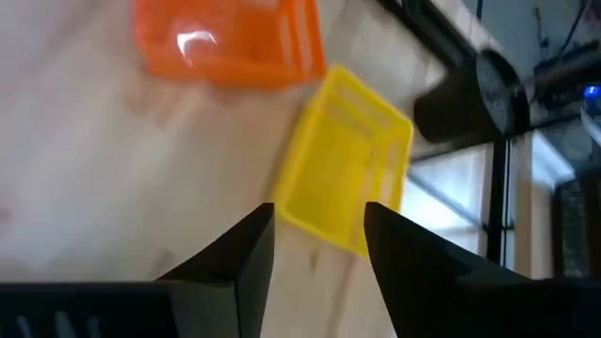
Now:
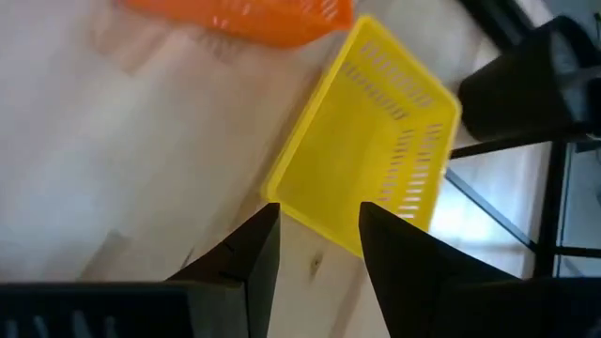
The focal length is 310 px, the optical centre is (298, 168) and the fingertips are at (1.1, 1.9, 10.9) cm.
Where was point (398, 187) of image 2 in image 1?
[374, 191]
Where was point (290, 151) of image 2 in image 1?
[293, 173]
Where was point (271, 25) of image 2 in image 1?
[265, 80]
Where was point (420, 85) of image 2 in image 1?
[382, 113]
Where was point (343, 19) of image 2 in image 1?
[318, 68]
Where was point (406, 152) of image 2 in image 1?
[376, 163]
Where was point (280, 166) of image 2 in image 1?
[286, 186]
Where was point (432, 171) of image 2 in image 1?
[397, 175]
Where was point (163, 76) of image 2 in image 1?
[186, 127]
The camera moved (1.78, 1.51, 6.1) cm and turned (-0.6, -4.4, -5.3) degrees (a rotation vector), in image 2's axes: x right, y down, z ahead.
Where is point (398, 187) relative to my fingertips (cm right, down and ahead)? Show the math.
Match in image 1: (374, 191)
Lens distortion: small
Without the rotation = (374, 191) rotated by (0.6, 4.4, 5.3) degrees = (397, 196)
Parallax in y = 196 - 187 = 9 px, too small to triangulate
Depth ≈ 24.7 cm
Right of the camera = (x - centre x) · depth / focal length = (398 - 298) · 24.7 / 310 = 8.0 cm
Down from the camera = (y - centre y) · depth / focal length = (187 - 168) · 24.7 / 310 = 1.5 cm
From the fingertips = (right, down, depth) - fingertips = (8.0, 1.5, 24.7) - (1.1, 1.9, 10.9) = (6.9, -0.4, 13.8) cm
If I closed now, would that point be between the fingertips? no
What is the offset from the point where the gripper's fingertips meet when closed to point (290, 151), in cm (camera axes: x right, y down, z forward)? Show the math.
Match in image 1: (293, 173)
Lens distortion: small
Without the rotation = (293, 173) rotated by (0.6, 4.4, 5.3) degrees = (317, 170)
Parallax in x = 317 - 290 = 27 px
Pixels from centre = 317 - 298 = 19 px
Depth = (focal length · move right - pixels from centre · move ahead) / parallax = (310 · 1.78 - 19 · 6.1) / 27 = (551.8 - 115.9) / 27 = 435.9 / 27 = 16.1 cm
Right of the camera = (x - centre x) · depth / focal length = (290 - 298) · 16.1 / 310 = -0.4 cm
Down from the camera = (y - centre y) · depth / focal length = (151 - 168) · 16.1 / 310 = -0.9 cm
From the fingertips = (right, down, depth) - fingertips = (-0.4, -0.9, 16.1) - (1.1, 1.9, 10.9) = (-1.5, -2.8, 5.2) cm
If I closed now, would that point be between the fingertips? no
